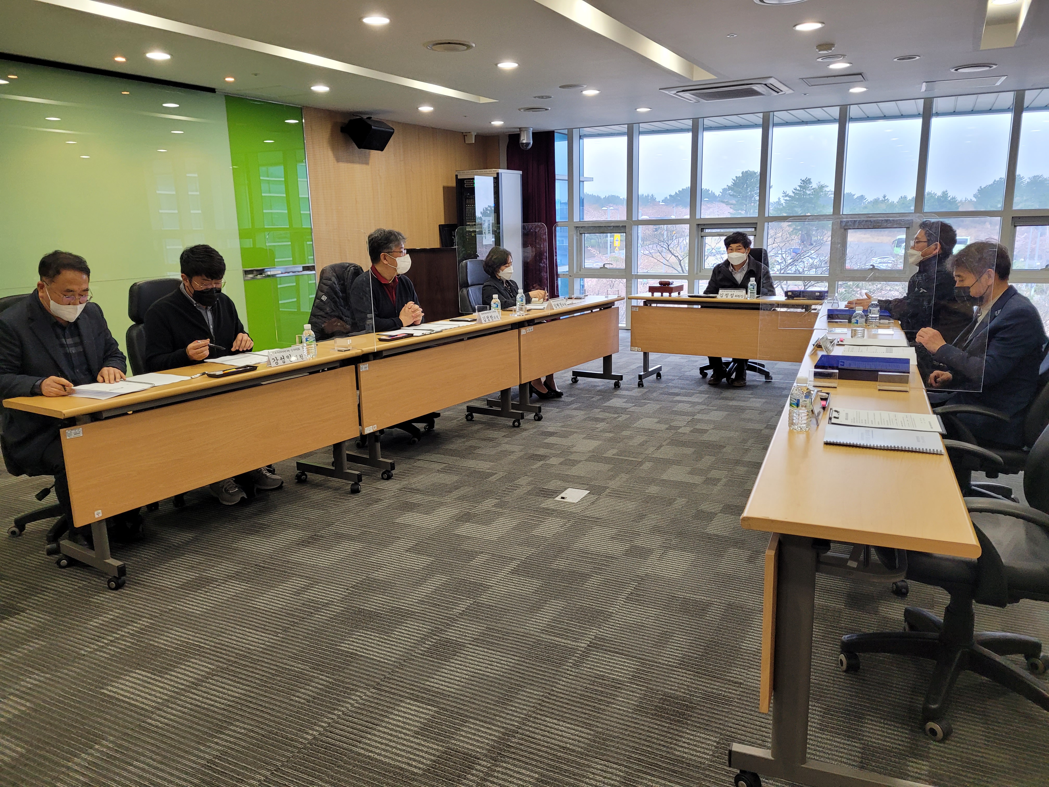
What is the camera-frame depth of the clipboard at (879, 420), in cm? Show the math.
Opposite edges: (829, 414), (941, 424)
Actual span across the line of sight ≈ 34.1 cm
Span in the image = √((941 − 829)² + (424 − 414)²) = 112 px
Focal length ≈ 790 px
Depth = focal length × actual span ÷ span in the image = 790 × 34.1 ÷ 112 = 240.5 cm
